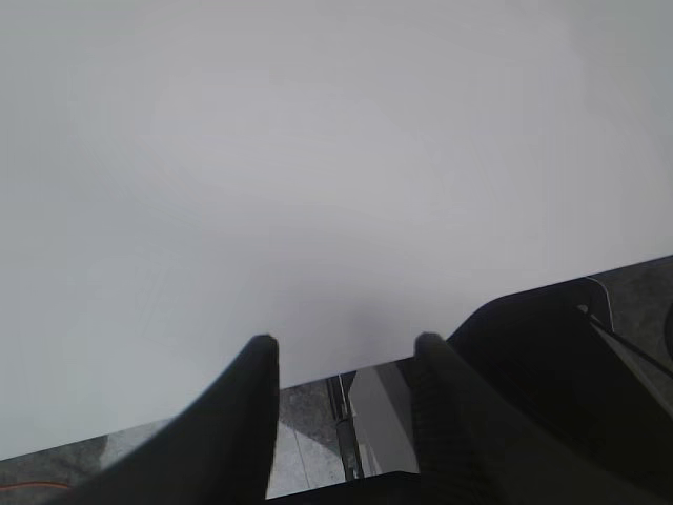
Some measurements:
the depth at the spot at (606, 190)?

Looks like 0.331 meters.

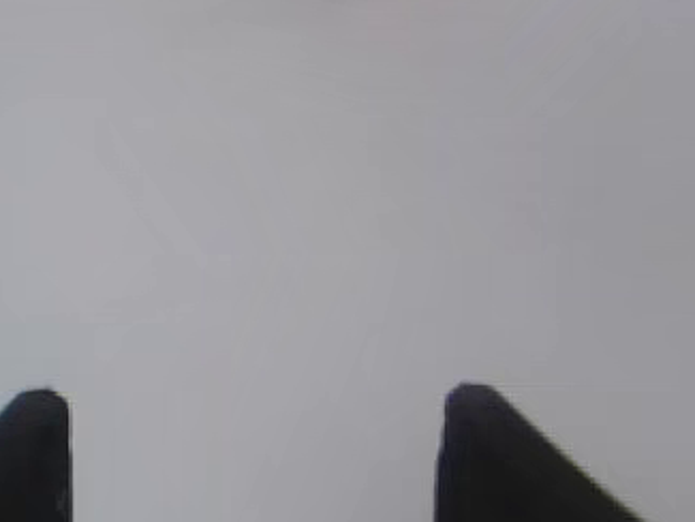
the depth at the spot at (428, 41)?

Looks like 0.445 meters.

